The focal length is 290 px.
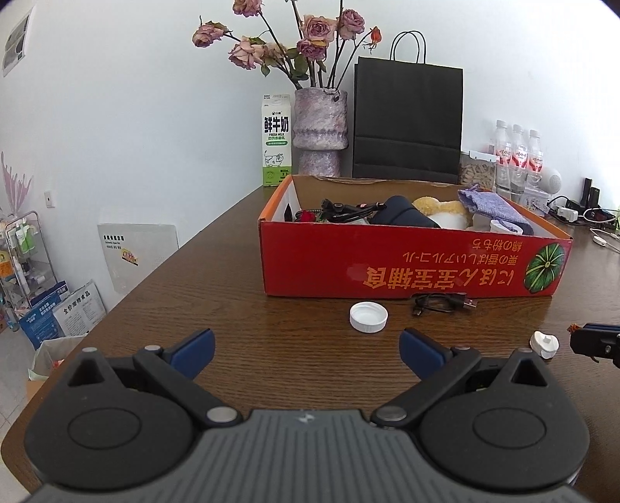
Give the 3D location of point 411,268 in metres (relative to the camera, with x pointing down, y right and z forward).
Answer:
(0.008, 0.087, 0.234)

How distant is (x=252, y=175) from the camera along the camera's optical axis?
0.797 meters

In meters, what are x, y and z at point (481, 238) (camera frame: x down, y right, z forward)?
(-0.017, 0.148, 0.216)

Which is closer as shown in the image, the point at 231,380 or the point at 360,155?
the point at 231,380

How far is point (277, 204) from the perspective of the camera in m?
0.287

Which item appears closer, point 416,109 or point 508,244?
point 508,244

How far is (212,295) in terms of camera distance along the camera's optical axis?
0.259 m

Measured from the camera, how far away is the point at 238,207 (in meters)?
0.532

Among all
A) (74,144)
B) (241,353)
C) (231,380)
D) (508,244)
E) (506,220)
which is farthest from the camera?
(74,144)

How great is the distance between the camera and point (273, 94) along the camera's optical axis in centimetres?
69.1

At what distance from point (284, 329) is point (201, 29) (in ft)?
2.075

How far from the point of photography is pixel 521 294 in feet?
0.797

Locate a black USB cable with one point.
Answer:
(442, 303)

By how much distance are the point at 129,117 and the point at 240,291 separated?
0.892 m

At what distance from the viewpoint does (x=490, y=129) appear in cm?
62.5

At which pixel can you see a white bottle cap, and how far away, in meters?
(368,317), 0.216 meters

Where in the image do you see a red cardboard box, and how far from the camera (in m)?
[407,271], 0.235 m

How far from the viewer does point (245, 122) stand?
2.405ft

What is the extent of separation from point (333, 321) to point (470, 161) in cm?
58.6

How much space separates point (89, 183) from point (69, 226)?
29.8 centimetres
